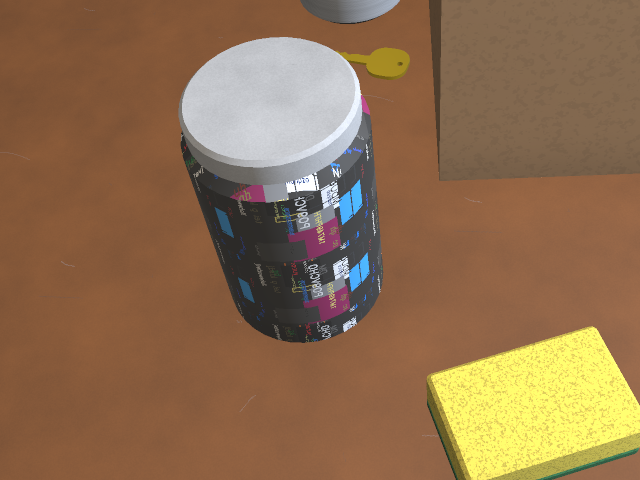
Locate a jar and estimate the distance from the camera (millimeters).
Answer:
[286,184], 345 millimeters

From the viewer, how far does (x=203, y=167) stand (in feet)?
1.167

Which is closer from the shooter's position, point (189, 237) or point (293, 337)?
point (293, 337)

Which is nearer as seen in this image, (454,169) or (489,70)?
(489,70)

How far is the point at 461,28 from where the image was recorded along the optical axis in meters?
0.411

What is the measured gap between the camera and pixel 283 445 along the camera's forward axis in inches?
16.26

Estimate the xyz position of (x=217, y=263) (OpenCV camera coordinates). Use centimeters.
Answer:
(-6.0, 1.4, 48.4)

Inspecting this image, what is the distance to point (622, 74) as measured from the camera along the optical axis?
1.412ft

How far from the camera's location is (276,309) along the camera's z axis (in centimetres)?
41.6

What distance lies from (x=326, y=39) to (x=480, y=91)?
181 millimetres

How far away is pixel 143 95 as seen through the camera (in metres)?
0.578

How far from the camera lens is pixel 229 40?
0.603 metres

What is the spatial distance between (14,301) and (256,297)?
0.531 feet

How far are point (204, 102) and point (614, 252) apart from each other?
24.5cm

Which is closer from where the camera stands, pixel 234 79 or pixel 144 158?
pixel 234 79

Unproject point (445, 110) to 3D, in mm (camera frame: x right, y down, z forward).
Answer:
(69, -71, 456)

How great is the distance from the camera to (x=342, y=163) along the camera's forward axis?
351mm

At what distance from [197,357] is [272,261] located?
0.097 meters
